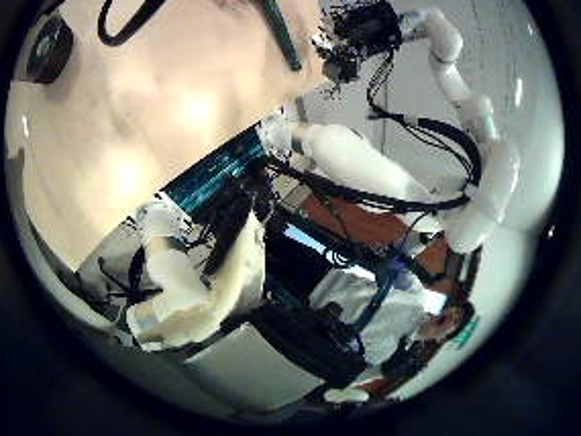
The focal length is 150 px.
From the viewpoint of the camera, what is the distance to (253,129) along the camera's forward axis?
405mm

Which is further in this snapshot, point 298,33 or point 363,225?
point 363,225

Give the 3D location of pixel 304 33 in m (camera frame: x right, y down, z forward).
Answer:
(0.061, -0.582, 0.253)

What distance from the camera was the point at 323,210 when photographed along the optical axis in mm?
1645

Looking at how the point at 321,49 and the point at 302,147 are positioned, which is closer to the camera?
the point at 321,49

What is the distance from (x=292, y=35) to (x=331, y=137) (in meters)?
0.374

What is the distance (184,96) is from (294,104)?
52.72 inches

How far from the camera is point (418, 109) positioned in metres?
0.627

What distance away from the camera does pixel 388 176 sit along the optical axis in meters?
0.261

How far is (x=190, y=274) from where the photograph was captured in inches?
10.81

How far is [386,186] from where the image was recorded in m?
0.266

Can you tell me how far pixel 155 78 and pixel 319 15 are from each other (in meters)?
0.636

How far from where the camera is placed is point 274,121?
417 mm

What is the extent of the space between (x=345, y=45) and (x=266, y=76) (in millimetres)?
229

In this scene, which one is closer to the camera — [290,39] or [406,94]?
[290,39]

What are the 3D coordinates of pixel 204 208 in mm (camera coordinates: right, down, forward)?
(-273, -11, 474)

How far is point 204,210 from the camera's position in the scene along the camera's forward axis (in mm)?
479

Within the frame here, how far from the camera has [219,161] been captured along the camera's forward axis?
0.401 meters

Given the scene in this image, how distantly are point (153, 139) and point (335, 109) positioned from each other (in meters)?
1.285

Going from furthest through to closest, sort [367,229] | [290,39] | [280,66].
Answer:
[367,229] → [280,66] → [290,39]

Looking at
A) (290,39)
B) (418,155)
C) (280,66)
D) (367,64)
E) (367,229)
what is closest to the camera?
(290,39)

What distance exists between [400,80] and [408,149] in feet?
1.749

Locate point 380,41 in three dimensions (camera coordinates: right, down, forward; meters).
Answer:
(0.220, -0.349, 0.152)
